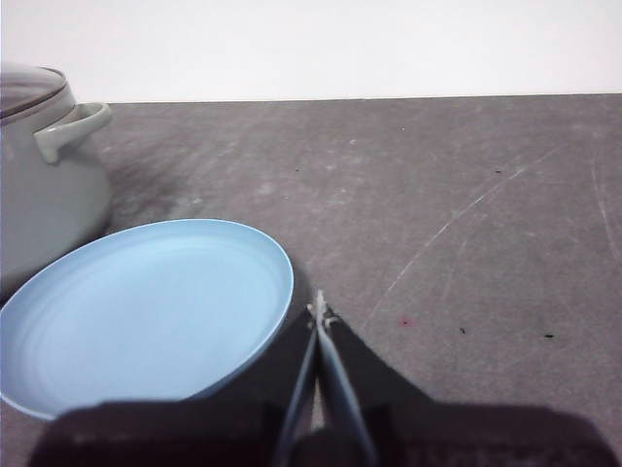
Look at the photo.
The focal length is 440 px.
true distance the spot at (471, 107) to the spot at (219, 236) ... 46.1 centimetres.
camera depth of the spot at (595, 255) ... 33.9 centimetres.
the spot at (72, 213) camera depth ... 34.9 centimetres.
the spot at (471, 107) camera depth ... 65.6 centimetres.
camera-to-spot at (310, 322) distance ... 11.5 centimetres.
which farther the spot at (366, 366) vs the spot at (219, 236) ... The spot at (219, 236).
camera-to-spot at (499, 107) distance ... 64.7 centimetres.
